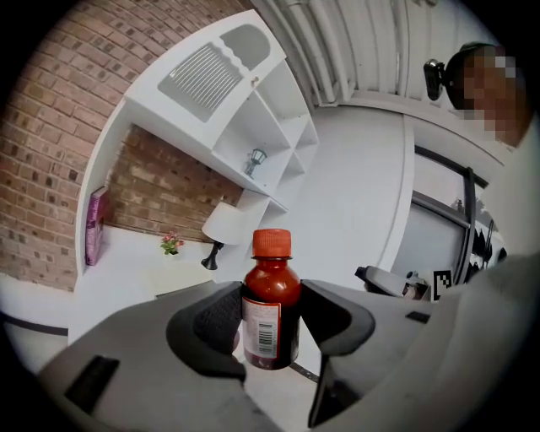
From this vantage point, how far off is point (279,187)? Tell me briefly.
From the lens, point (279,187) is about 1.029 meters away.
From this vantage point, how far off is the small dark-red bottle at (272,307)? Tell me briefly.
From the lens, the small dark-red bottle at (272,307) is about 0.070 meters away.
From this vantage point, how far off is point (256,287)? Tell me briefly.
From the lens, point (256,287) is about 0.077 meters away.
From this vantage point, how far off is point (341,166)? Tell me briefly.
From the lens, point (341,166) is about 1.021 meters away.
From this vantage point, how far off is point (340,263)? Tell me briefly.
From the lens, point (340,263) is about 0.832 meters away.
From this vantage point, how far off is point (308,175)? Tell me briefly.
From the lens, point (308,175) is about 1.142 meters away.
